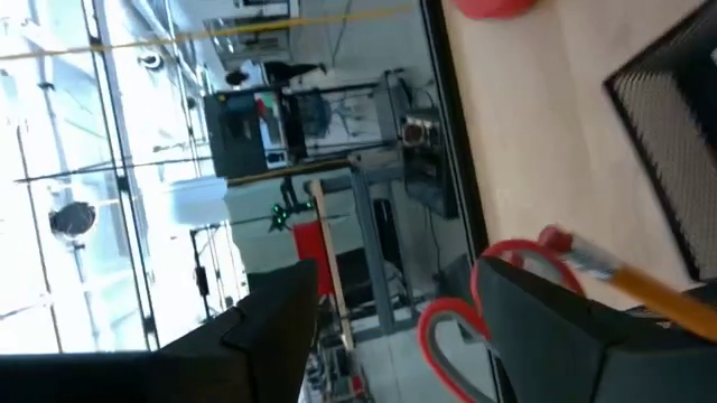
| left-right and up-down from the gripper axis to the orange pencil at 644,287 | Right by 7.4 cm and down by 0.4 cm |
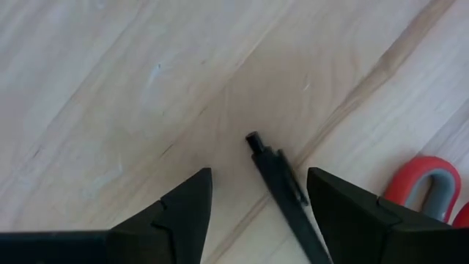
| left-right and up-down from the gripper axis to the scissors handle at 425,192 | Right by 7.0 cm and down by 0.2 cm |
